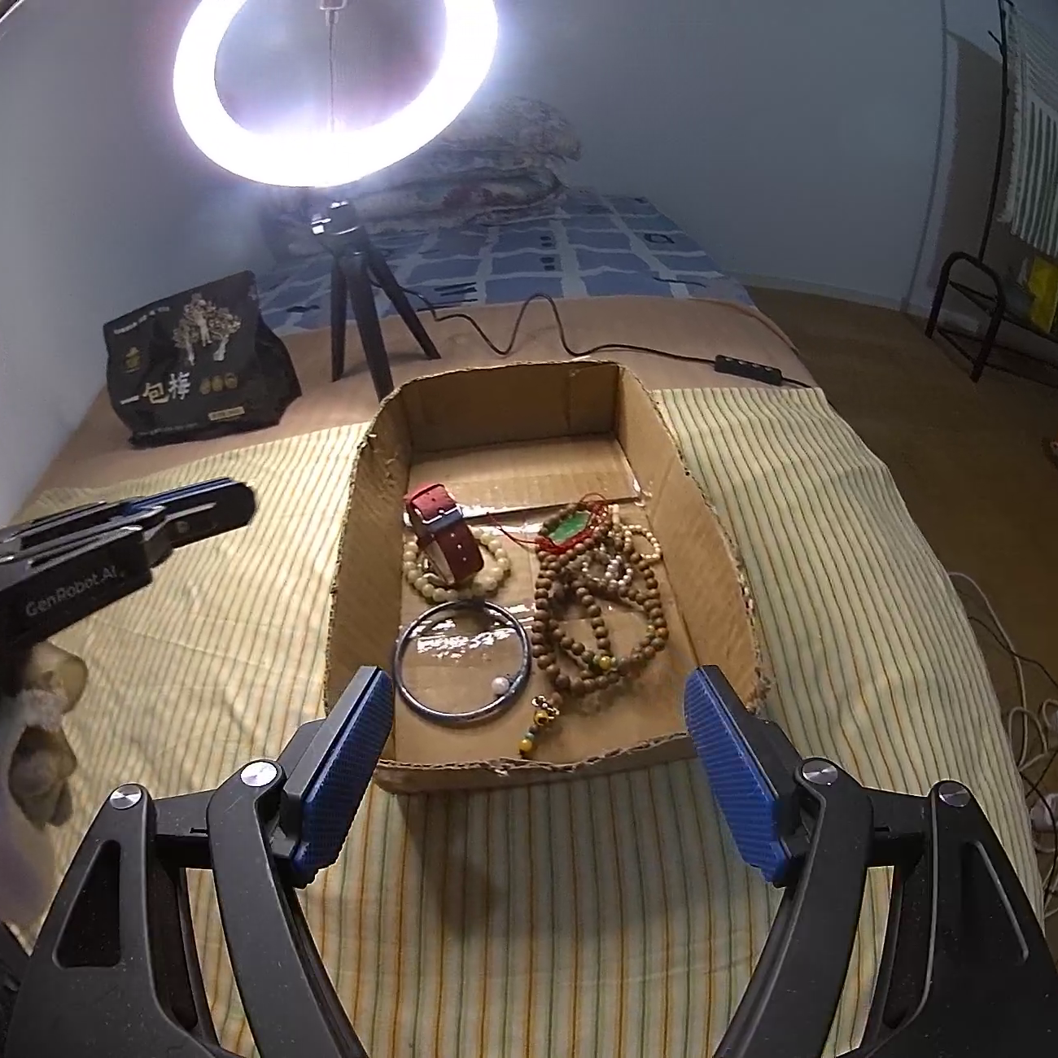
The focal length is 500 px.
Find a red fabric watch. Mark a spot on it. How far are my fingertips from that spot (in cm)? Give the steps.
Where the fingertips would meet: pixel (543, 679), depth ≈ 12.9 cm
Red fabric watch: pixel (434, 512), depth ≈ 24.5 cm
Ahead = object depth − fingertip depth = 24.5 − 12.9 = 11.6 cm
Right of the fingertips ≈ -5.3 cm
Down from the fingertips ≈ -5.1 cm
Total distance = √(ahead² + right² + down²) = √(11.6² + (-5.3)² + (-5.1)²) = 13.7 cm
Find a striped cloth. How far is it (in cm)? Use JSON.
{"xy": [588, 916], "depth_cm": 16.6}
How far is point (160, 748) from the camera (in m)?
0.21
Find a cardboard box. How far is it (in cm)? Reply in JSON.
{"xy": [519, 442], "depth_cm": 36.6}
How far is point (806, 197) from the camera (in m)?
1.23
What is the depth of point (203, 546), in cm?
32.3
